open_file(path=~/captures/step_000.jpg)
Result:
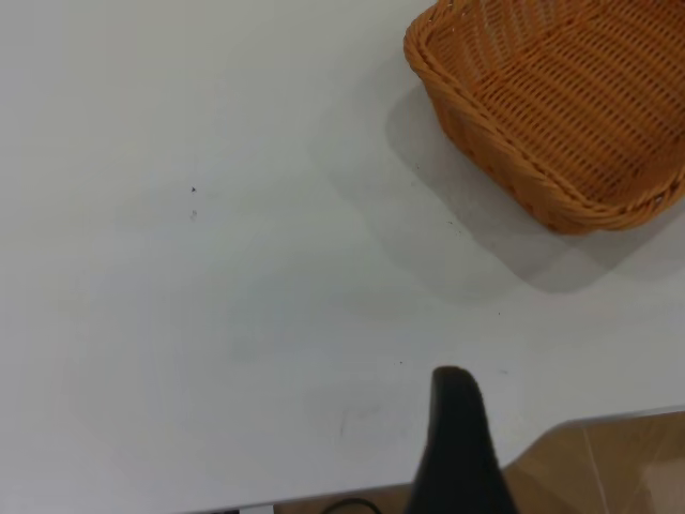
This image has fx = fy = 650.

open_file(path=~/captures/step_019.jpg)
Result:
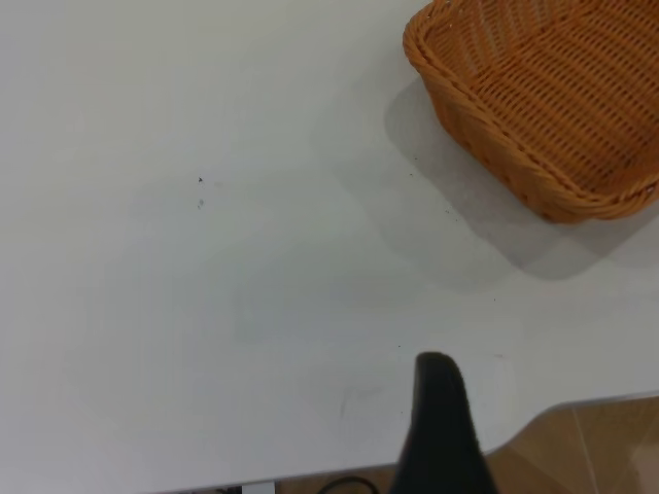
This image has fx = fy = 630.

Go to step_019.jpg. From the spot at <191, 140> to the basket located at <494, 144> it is 248 millimetres.
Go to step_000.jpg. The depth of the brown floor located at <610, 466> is 1235 millimetres.
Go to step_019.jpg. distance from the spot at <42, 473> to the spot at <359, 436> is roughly 206 millimetres
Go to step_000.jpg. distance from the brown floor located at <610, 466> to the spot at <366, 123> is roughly 991 millimetres
